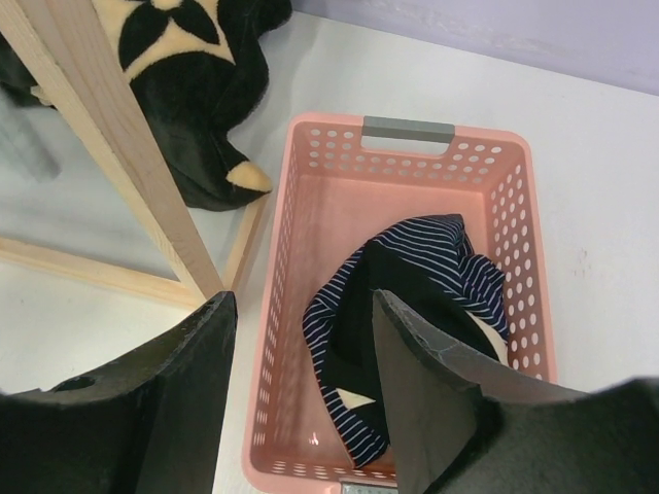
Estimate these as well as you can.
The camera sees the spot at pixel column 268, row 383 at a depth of 0.335 meters.
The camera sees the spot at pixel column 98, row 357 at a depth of 0.375 meters.
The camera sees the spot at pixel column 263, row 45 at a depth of 0.526 meters.
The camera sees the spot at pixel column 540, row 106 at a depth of 0.517 meters.
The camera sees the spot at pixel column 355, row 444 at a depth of 0.348 meters.
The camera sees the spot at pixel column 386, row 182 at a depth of 0.457 meters.
